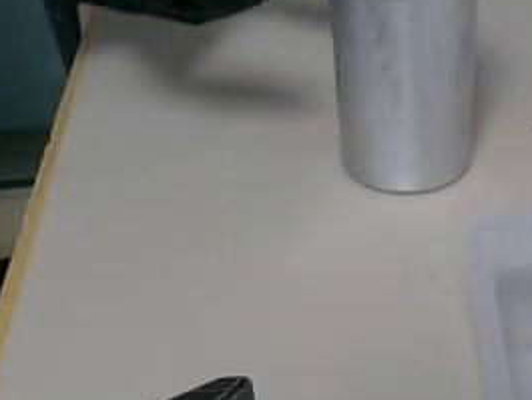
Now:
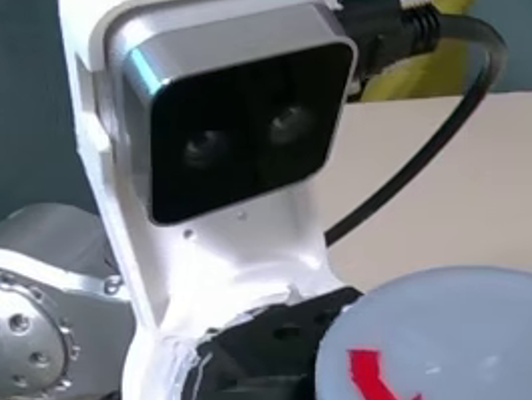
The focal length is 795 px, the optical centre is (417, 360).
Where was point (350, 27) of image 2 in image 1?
out of view
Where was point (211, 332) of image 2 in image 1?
out of view
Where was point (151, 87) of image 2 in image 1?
out of view
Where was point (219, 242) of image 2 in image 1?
out of view
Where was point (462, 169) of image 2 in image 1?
out of view
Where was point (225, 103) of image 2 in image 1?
out of view
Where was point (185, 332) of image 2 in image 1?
out of view
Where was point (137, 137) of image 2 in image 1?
out of view
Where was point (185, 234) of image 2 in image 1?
out of view
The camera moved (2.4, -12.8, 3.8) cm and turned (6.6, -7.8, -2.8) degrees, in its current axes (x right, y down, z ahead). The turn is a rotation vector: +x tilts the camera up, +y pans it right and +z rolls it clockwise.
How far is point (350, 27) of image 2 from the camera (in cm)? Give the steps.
Match in image 1: out of view, so can't triangulate
Depth ≈ 17.3 cm
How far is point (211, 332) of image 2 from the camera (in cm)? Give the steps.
Match in image 1: out of view, so can't triangulate
Depth ≈ 19.1 cm
